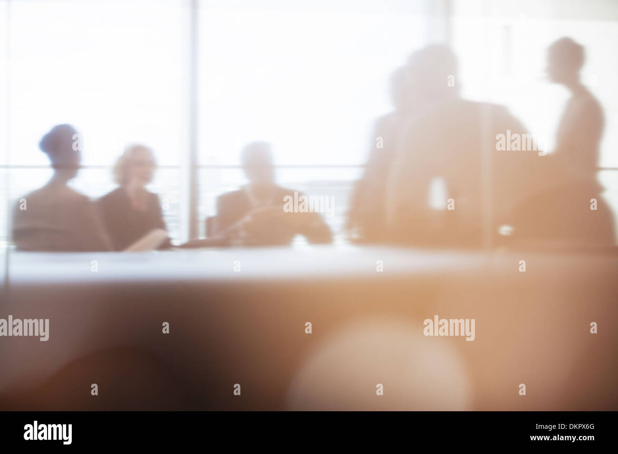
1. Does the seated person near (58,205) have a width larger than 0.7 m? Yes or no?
No
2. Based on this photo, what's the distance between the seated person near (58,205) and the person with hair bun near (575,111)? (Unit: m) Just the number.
2.65
